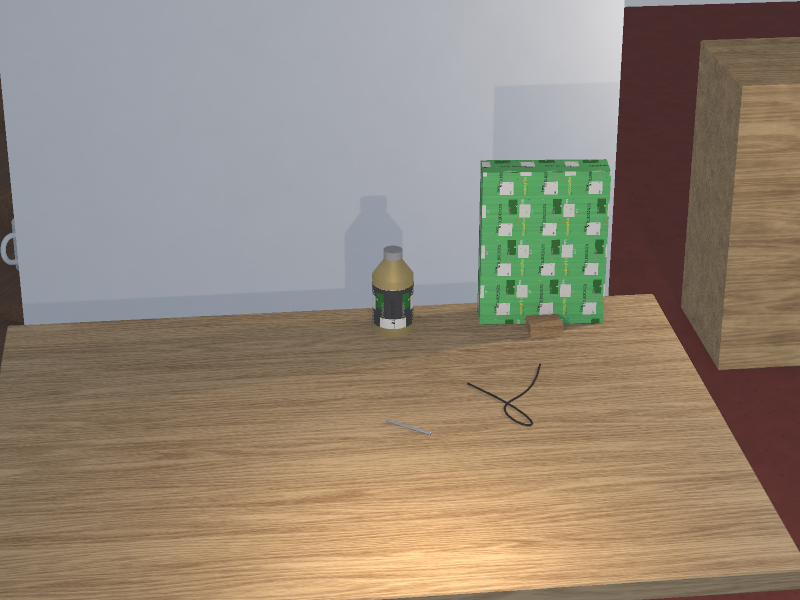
As for the block seen at 544,326 and pixel 745,195, the farther away is pixel 745,195.
The camera is separated from the bottle seen at 392,295 by 284 centimeters.
From the lens, the box seen at 543,240 is about 286 centimeters away.
Pixel 510,277 has a depth from the camera of 288 centimeters.
